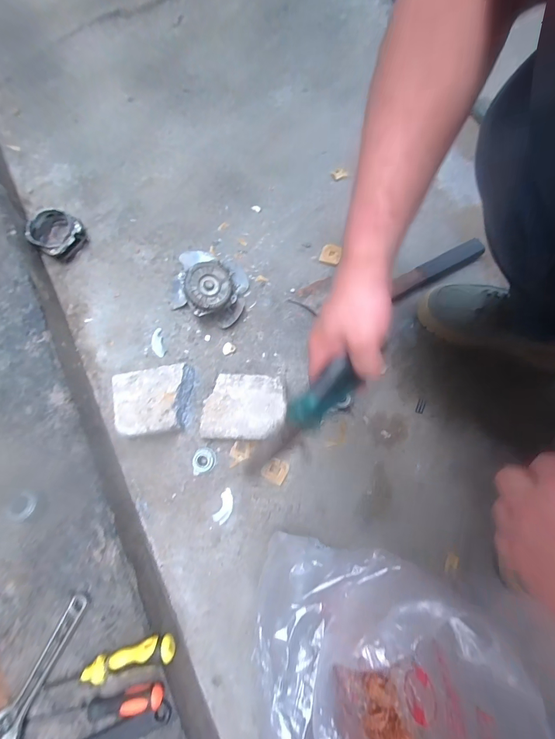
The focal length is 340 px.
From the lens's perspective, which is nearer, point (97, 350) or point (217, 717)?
point (217, 717)

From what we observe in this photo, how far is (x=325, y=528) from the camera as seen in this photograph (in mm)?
561

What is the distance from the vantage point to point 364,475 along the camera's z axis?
0.57m

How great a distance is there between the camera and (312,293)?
646mm

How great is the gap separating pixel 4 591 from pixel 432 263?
0.86 metres

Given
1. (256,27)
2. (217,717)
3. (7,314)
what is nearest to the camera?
(217,717)

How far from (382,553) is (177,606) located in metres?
0.35

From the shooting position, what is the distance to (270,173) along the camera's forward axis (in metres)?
0.73

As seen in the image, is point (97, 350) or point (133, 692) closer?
point (133, 692)

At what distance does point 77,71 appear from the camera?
0.77 m

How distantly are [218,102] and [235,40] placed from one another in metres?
0.17

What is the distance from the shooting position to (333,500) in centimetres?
56.9

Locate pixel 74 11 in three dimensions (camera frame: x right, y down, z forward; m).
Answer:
(-0.516, -0.909, 0.859)

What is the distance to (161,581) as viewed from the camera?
1.770 ft

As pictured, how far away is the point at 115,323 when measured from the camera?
0.65 metres

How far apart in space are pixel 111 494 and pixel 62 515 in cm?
6.6

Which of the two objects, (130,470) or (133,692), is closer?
(133,692)

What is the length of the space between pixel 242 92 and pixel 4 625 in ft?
3.56

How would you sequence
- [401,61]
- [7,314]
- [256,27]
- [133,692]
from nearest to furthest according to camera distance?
[401,61] < [133,692] < [7,314] < [256,27]

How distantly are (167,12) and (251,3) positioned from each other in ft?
0.67

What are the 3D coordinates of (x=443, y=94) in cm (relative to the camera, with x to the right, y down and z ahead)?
(11.8, -19.5, 23.9)

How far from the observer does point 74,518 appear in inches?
19.06

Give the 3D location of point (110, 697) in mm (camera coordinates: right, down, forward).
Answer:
(-209, 411, 424)
